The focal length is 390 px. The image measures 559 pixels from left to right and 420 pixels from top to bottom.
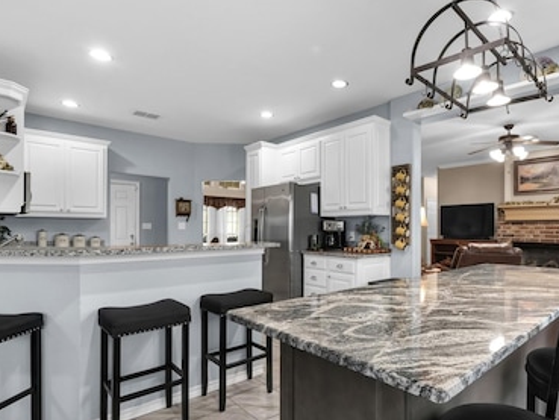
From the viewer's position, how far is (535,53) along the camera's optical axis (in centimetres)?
302

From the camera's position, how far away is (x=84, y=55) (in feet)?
11.8

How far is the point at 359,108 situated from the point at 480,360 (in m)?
4.19

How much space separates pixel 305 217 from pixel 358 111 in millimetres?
1463

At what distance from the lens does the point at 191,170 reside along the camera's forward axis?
656cm

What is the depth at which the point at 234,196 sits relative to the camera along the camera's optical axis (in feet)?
27.8

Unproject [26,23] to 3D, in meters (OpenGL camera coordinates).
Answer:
(-1.73, 1.28, -3.10)

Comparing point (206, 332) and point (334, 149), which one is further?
point (334, 149)

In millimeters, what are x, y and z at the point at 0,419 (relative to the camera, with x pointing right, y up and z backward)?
(-1518, -1167, -2337)

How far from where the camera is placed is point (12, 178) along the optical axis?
3698 millimetres

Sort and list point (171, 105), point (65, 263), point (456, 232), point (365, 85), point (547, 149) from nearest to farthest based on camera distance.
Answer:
1. point (65, 263)
2. point (365, 85)
3. point (171, 105)
4. point (547, 149)
5. point (456, 232)

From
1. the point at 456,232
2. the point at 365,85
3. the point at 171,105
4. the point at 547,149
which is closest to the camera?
the point at 365,85

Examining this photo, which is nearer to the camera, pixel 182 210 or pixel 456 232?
pixel 182 210

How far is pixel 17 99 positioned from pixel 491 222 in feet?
23.8

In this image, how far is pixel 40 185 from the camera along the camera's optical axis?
16.7ft

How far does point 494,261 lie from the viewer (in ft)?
14.5

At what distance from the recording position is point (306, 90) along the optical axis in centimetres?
414

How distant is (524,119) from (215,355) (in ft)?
15.9

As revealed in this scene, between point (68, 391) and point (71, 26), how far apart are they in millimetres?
2463

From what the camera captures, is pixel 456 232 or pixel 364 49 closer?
pixel 364 49

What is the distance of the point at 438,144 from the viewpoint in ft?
20.9

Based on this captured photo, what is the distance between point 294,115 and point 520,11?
2.93 meters

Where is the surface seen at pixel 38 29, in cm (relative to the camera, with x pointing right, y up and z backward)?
(-169, 128, -318)
